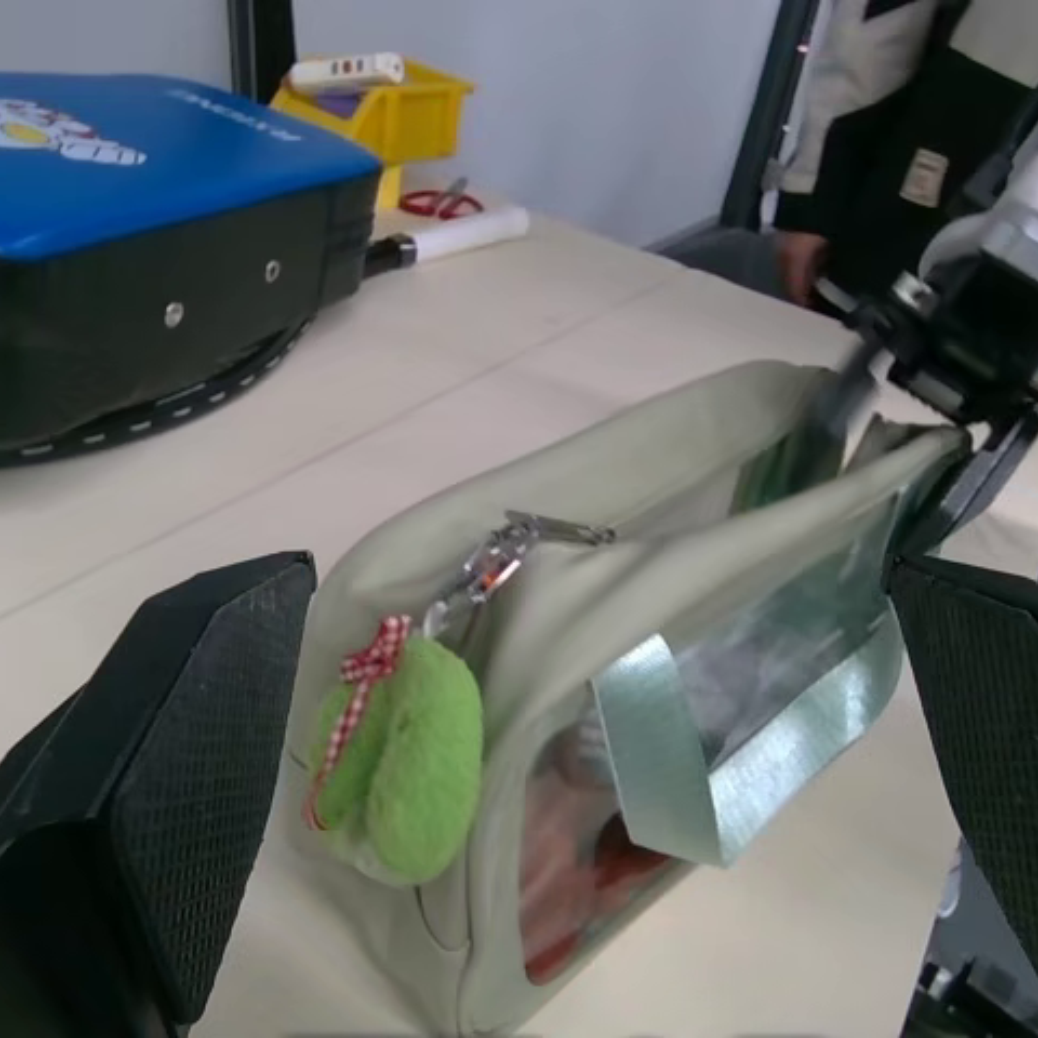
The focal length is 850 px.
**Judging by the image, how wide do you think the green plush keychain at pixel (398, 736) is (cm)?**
About 3.8 cm

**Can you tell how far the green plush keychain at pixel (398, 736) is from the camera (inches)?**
About 6.9 in

